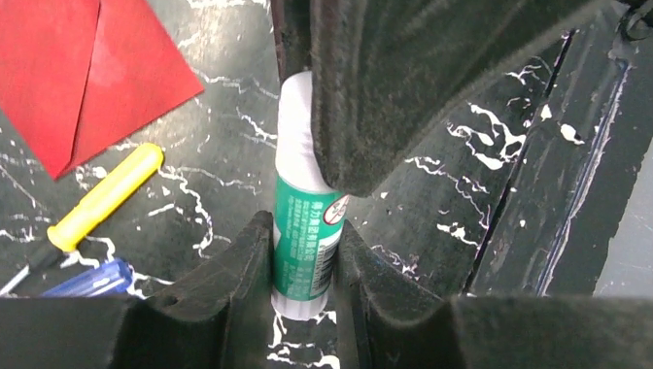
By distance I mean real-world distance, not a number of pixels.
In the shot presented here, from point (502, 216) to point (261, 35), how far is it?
24.1 cm

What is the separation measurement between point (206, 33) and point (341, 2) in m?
0.245

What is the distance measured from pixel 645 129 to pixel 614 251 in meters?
0.116

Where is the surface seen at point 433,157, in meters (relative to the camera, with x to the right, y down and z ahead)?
(0.084, -0.021, 0.332)

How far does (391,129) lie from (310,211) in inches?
1.32

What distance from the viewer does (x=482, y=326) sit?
3.3cm

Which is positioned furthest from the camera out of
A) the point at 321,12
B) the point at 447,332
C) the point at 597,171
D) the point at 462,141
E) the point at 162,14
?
the point at 597,171

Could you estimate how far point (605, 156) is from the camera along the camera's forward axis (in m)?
0.382

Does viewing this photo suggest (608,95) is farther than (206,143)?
Yes

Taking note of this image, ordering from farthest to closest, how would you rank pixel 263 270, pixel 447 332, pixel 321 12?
pixel 263 270 > pixel 321 12 > pixel 447 332

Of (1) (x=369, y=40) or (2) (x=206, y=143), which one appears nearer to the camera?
(1) (x=369, y=40)

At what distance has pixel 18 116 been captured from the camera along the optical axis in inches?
9.64

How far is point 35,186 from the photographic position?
0.252m

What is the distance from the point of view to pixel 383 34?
0.065m

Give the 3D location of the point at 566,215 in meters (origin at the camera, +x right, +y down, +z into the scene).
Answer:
(0.208, 0.026, 0.373)

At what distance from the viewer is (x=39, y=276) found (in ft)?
0.833

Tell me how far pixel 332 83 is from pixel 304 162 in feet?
0.092

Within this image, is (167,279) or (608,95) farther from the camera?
(608,95)

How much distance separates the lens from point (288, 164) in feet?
0.320

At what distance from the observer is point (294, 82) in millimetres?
91

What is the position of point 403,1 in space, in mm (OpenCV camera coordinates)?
(11, -27, 61)

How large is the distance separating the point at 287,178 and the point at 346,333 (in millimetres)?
37

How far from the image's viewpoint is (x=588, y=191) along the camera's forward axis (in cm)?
37.8
